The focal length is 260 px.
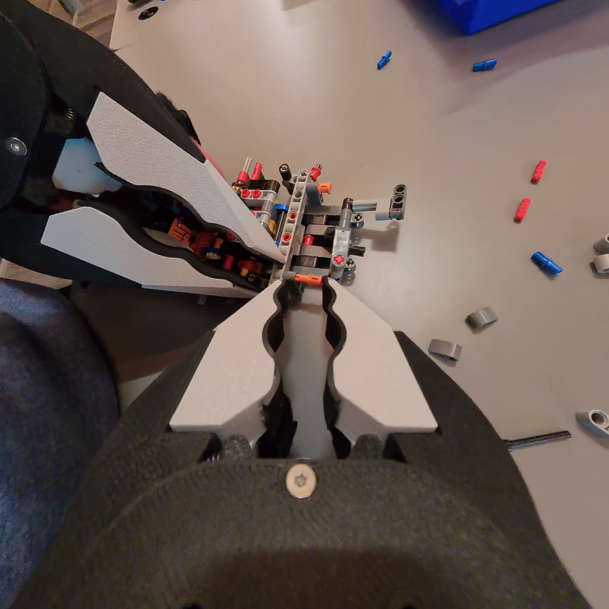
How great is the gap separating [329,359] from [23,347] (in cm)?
17.2

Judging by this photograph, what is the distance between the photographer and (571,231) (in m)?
0.15

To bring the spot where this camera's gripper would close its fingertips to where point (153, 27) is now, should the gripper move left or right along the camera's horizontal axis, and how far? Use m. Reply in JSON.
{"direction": "left", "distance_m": 0.217}

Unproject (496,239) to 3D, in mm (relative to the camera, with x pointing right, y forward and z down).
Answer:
(120, 159, -40)

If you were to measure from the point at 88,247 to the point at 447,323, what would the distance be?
187mm

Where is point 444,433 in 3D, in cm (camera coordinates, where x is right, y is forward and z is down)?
(3.4, 6.2, 3.1)

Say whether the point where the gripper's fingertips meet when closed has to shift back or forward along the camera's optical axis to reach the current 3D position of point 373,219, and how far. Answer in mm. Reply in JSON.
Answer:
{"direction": "forward", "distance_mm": 30}

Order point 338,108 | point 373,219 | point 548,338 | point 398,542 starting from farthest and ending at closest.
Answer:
point 338,108 > point 373,219 > point 548,338 > point 398,542

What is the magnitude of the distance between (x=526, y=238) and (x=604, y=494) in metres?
0.13

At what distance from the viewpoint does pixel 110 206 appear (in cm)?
11.7

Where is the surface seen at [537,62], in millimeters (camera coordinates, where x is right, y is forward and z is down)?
(182, 199, -189)

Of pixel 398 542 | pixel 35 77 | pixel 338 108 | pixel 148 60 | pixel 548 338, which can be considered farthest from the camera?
pixel 148 60

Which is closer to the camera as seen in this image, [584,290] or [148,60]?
[584,290]

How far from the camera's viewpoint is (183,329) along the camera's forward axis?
18.4cm

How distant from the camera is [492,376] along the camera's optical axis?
0.442 ft

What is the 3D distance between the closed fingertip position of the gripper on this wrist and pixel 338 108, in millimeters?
181

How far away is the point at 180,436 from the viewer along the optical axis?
0.06 m

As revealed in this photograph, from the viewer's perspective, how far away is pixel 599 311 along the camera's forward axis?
134 millimetres

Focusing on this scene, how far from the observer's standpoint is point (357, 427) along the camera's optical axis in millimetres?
69

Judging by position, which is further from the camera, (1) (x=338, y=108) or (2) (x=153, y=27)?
(2) (x=153, y=27)

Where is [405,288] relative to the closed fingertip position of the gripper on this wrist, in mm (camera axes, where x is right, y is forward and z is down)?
(63, 8, 5)

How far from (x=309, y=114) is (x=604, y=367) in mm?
273

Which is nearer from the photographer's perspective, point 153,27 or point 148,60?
point 148,60

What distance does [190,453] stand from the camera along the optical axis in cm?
5.7

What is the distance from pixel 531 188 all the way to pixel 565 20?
175mm

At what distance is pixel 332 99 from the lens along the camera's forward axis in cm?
23.5

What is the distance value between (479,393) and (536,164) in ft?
0.52
